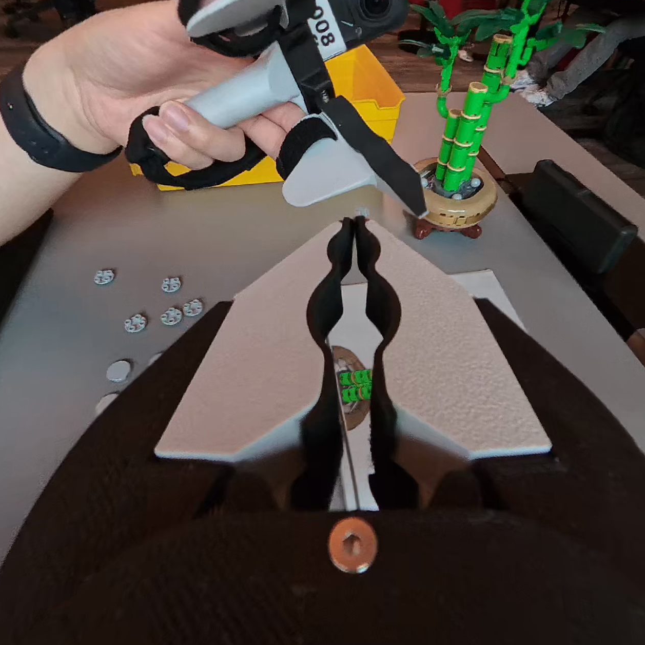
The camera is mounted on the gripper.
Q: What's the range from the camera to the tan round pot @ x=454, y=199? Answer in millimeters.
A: 375 millimeters, roughly.
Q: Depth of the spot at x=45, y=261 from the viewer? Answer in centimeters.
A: Looks like 39.6 centimeters.
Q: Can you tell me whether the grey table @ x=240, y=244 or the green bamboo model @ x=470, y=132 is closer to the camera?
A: The green bamboo model is closer.
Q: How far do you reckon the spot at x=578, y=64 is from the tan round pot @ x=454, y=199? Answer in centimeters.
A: ~236.2 centimeters
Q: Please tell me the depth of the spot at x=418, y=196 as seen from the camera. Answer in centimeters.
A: 17.9 centimeters.
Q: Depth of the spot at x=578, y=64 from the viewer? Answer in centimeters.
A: Looks like 190.9 centimeters.
